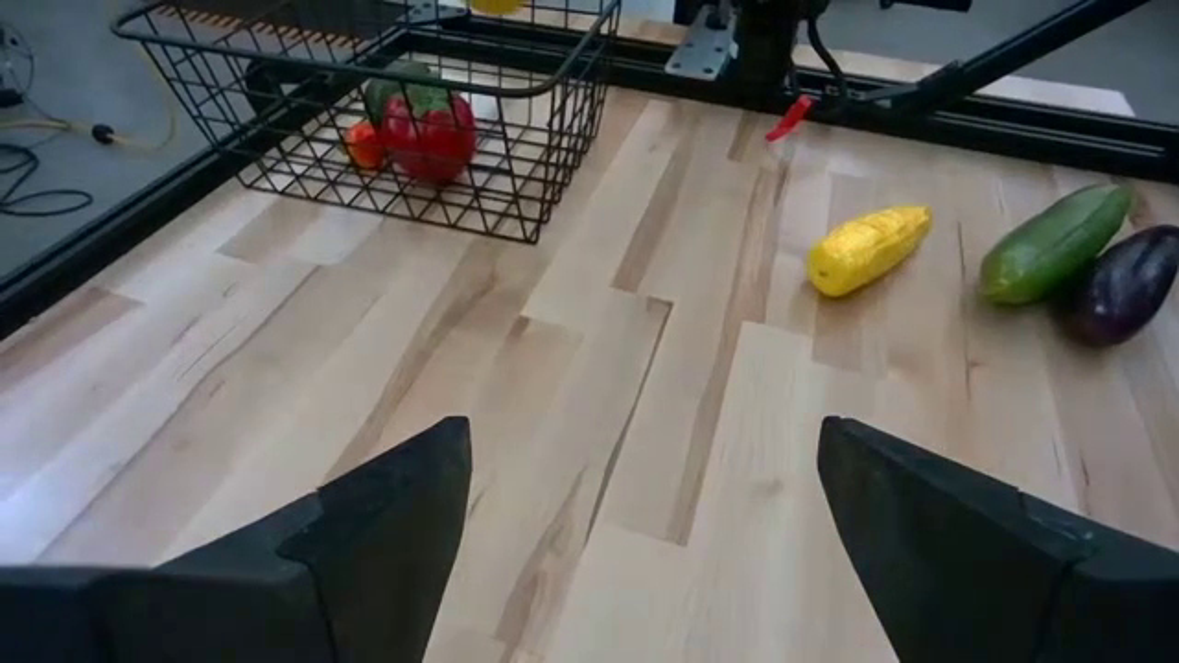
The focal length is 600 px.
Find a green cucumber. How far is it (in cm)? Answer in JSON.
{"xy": [1058, 240], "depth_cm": 37.5}
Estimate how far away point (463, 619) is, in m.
0.25
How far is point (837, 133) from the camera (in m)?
0.54
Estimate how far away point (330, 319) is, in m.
0.36
